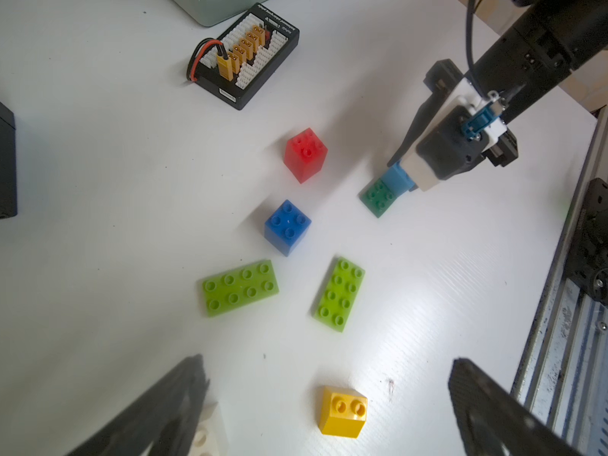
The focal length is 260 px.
Which way the lime brick at (x=243, y=285) moves to reach the yellow square brick at (x=342, y=421), left or right in the image: right.
In image terms, the vertical direction the yellow square brick at (x=342, y=421) must move to reach the blue square brick at (x=287, y=225) is up.
Sliding the lime brick at (x=243, y=285) over to the yellow square brick at (x=342, y=421) would move it in the image in this vertical direction: down.
